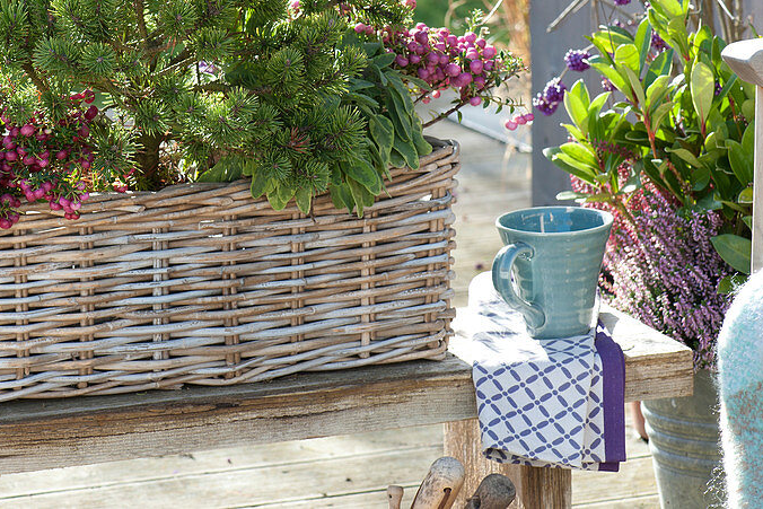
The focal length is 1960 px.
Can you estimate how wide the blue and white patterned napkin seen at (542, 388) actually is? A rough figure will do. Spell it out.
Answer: Thirteen centimetres
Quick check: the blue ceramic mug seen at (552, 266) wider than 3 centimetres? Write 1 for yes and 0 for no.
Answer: 1
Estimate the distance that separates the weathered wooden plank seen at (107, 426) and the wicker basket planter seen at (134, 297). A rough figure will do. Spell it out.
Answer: Ten centimetres
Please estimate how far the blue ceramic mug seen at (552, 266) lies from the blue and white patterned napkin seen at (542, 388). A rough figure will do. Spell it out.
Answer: Nine centimetres
